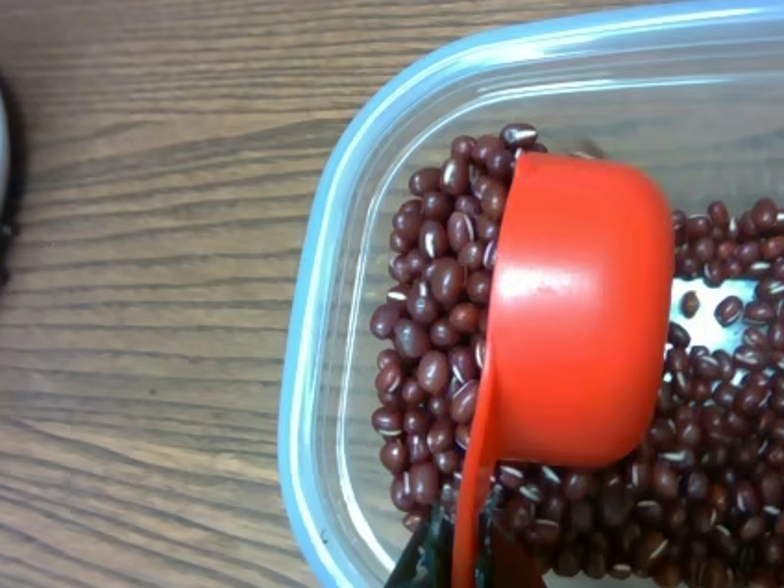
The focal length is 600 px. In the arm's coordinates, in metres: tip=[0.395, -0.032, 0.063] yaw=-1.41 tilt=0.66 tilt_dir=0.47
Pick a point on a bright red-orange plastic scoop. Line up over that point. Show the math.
Bright red-orange plastic scoop: at (585, 246)
Spot straight below the gripper: (542, 505)
Gap right in the image ≈ 0.019 m
Gap up in the image ≈ 0.048 m
Image right, in the arm's axes = (cos(yaw), sin(yaw)) = (cos(-1.41), sin(-1.41)) = (0.160, -0.987)
Image up, in the arm's axes = (-sin(yaw), cos(yaw)) = (0.987, 0.160)
Move = gap right × image right + gap up × image up = 0.019 × (0.160, -0.987) + 0.048 × (0.987, 0.160) = (0.050, -0.011) m
New position = tip + move = (0.395, -0.032) + (0.050, -0.011) = (0.445, -0.043) m
Distance to move = √(0.050² + (-0.011)²) = 0.051 m
Lined up to begin with (within 0.02 m)? 0.051 ≥ 0.02, so no
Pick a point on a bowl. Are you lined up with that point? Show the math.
Bowl: at (746, 98)
Spot straight below the gripper: (542, 505)
Gap right in the image ≈ 0.061 m
Gap up in the image ≈ 0.117 m
Image right, in the arm's axes = (cos(yaw), sin(yaw)) = (cos(-1.41), sin(-1.41)) = (0.160, -0.987)
Image up, in the arm's axes = (-sin(yaw), cos(yaw)) = (0.987, 0.160)
Move = gap right × image right + gap up × image up = 0.061 × (0.160, -0.987) + 0.117 × (0.987, 0.160) = (0.125, -0.041) m
New position = tip + move = (0.395, -0.032) + (0.125, -0.041) = (0.520, -0.073) m
Distance to move = √(0.125² + (-0.041)²) = 0.132 m
Lined up (within 0.02 m)? 0.132 ≥ 0.02, so no
